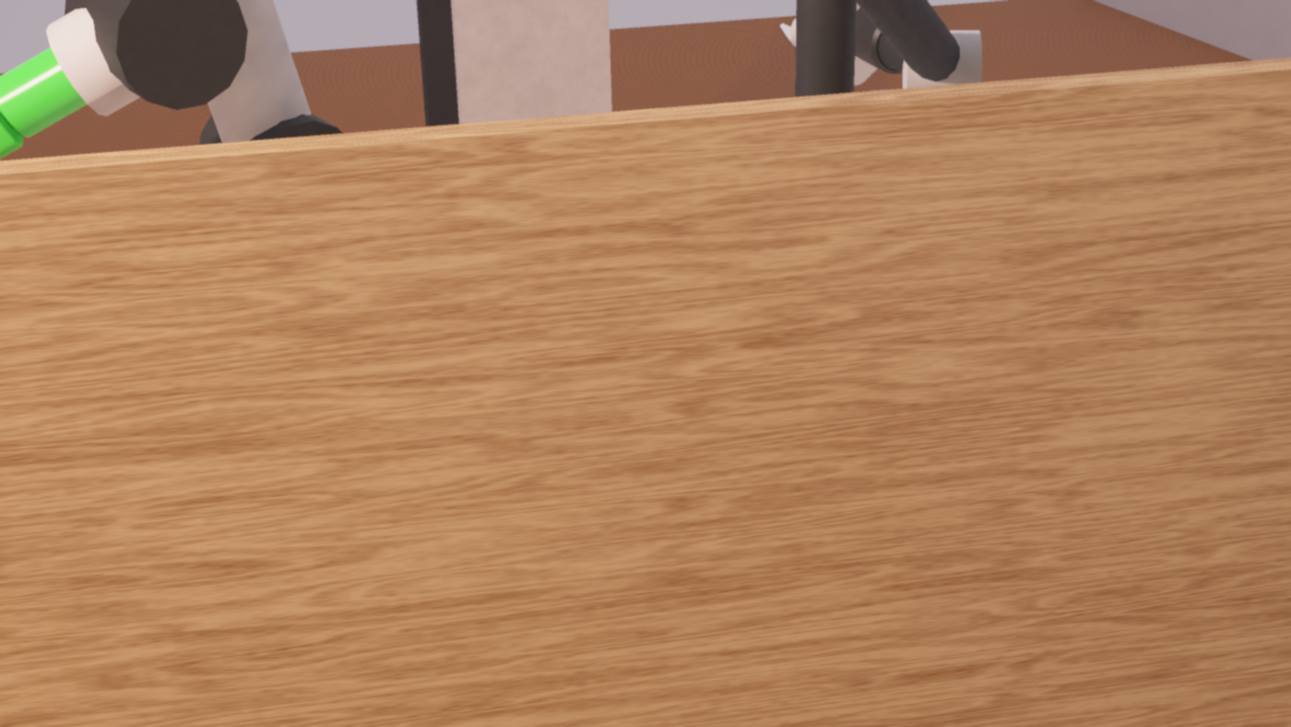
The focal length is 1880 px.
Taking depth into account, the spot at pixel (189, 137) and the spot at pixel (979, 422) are 443cm apart.
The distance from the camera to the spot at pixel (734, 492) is 99cm.
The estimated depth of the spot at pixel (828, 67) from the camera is 124cm.
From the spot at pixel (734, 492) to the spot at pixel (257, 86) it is 76cm.
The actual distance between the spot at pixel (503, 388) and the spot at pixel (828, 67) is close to 41cm.
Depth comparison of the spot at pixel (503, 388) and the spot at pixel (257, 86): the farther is the spot at pixel (257, 86).
